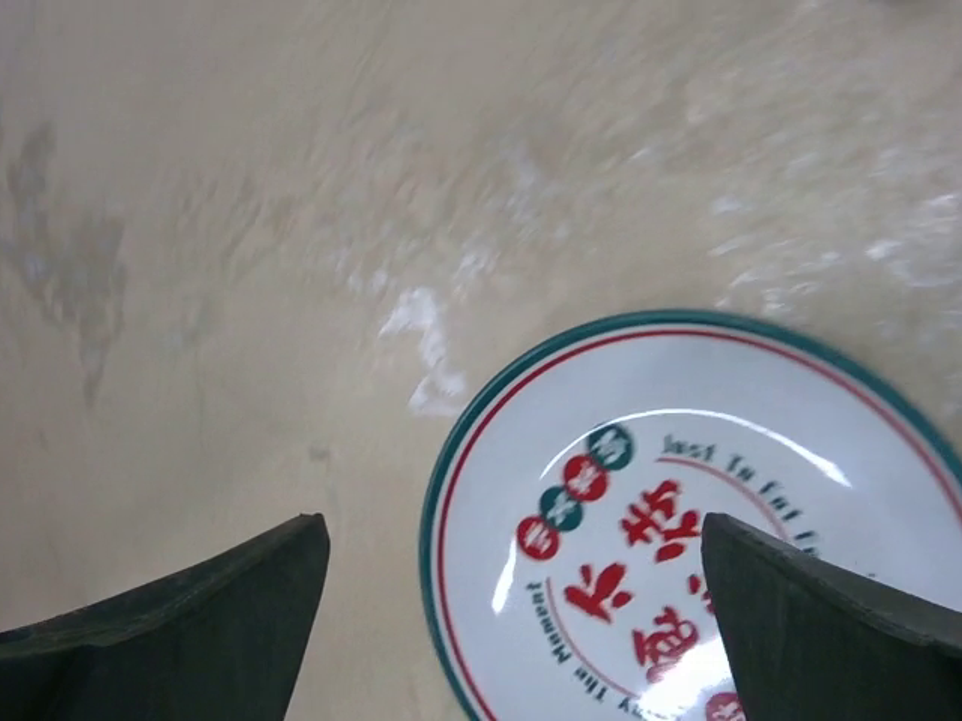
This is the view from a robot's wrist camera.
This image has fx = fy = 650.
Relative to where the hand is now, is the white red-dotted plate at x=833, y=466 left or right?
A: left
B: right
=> B
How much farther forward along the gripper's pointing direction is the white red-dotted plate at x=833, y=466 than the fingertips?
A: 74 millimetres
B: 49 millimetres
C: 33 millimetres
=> B
